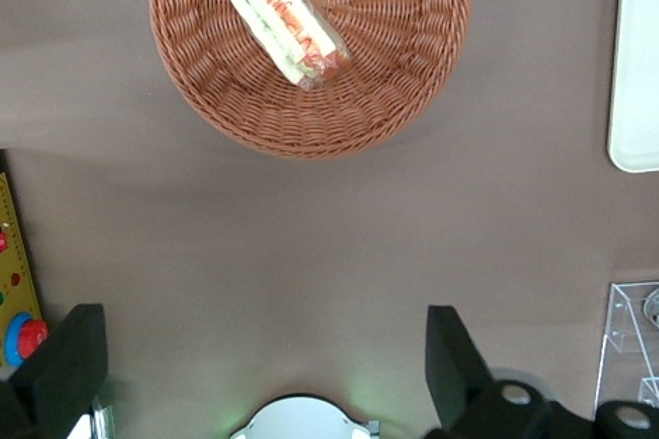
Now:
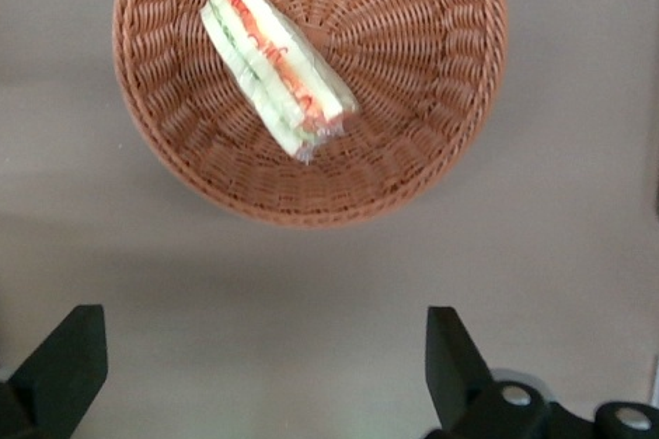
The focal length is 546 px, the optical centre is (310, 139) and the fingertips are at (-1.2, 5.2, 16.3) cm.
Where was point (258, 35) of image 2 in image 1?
out of view
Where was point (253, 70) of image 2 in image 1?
[263, 21]
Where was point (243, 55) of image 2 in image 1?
[255, 9]
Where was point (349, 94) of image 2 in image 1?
[342, 44]
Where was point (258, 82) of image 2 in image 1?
[268, 29]
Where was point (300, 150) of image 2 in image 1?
[302, 80]
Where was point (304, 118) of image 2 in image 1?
[305, 55]
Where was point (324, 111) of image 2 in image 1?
[321, 49]
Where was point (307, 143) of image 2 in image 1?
[308, 75]
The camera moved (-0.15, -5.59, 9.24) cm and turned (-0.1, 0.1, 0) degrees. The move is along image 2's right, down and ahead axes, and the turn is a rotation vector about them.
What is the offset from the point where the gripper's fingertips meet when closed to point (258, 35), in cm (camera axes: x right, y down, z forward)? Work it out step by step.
Match in image 1: out of view, so can't triangulate
Estimated depth ≈ 38.1 cm
Right of the camera = (x - centre x) × depth / focal length = (258 - 310) × 38.1 / 546 = -3.6 cm
Down from the camera = (y - centre y) × depth / focal length = (35 - 139) × 38.1 / 546 = -7.3 cm
Offset = (right, down, depth) - fingertips = (-3.6, -7.3, 38.1) - (-1.2, 5.2, 16.3) = (-2.4, -12.5, 21.8) cm
Between the fingers? no
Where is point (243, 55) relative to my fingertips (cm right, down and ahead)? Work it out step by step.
Match in image 1: (255, 9)
Lens distortion: small
With the camera's turn undone = (255, 9) rotated by (0.1, -0.1, 0) degrees = (254, 8)
Disparity in y = 8 - 55 = -47 px
Pixels from centre = 8 - 139 = -131 px
Depth = (focal length × move down - pixels from centre × move ahead) / disparity = (546 × (-5.59) - (-131) × 9.24) / (-47) = (-3052.14 - (-1210.44)) / (-47) = -1841.7 / (-47) = 39.2 cm
Right of the camera = (x - centre x) × depth / focal length = (243 - 310) × 39.2 / 546 = -4.8 cm
Down from the camera = (y - centre y) × depth / focal length = (55 - 139) × 39.2 / 546 = -6.0 cm
Offset = (right, down, depth) - fingertips = (-4.8, -6.0, 39.2) - (-1.2, 5.2, 16.3) = (-3.6, -11.2, 22.9) cm
Between the fingers? no
